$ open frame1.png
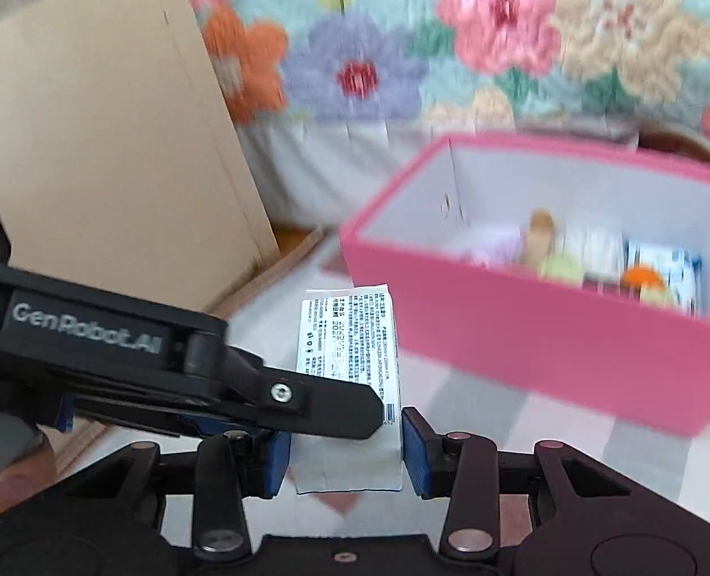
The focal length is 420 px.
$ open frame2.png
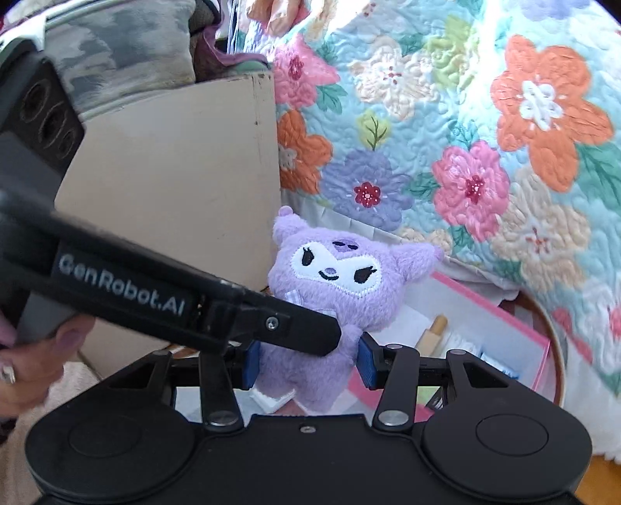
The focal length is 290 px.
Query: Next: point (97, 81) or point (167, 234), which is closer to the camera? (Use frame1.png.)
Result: point (97, 81)
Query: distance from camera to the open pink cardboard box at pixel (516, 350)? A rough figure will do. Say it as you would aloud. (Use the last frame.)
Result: thirty-four centimetres
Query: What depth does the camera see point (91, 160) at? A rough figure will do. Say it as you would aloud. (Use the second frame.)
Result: twenty-four centimetres
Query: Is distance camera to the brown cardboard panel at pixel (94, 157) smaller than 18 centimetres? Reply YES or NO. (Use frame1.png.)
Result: NO
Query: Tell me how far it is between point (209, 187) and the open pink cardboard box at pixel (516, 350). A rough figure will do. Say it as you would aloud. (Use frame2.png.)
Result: fifty-two centimetres
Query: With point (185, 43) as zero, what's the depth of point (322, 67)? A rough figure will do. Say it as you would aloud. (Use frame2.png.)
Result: thirteen centimetres
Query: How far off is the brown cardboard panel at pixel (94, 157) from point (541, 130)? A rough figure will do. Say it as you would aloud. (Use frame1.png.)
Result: forty-six centimetres
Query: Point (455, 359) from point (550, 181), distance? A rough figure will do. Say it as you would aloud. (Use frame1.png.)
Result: twenty-two centimetres
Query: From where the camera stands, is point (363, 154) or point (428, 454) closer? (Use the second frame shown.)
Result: point (428, 454)
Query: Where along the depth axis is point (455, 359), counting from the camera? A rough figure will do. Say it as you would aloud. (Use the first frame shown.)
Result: thirty-three centimetres
